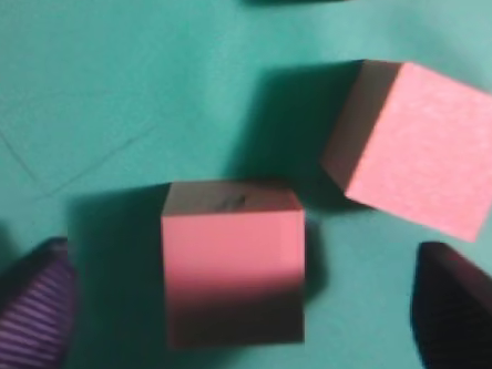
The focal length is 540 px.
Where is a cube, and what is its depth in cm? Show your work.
Location: (423, 147)
Endpoints: (397, 215), (452, 80)
Apparent size = √((452 - 397)² + (215 - 80)²) = 146 px
True size ≈ 3.1 cm
Depth = focal length × true size / apparent size = 540 × 3.1 / 146 = 11.5 cm
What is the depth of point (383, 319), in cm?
15.7
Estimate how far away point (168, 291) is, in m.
0.113
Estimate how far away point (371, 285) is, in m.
0.155
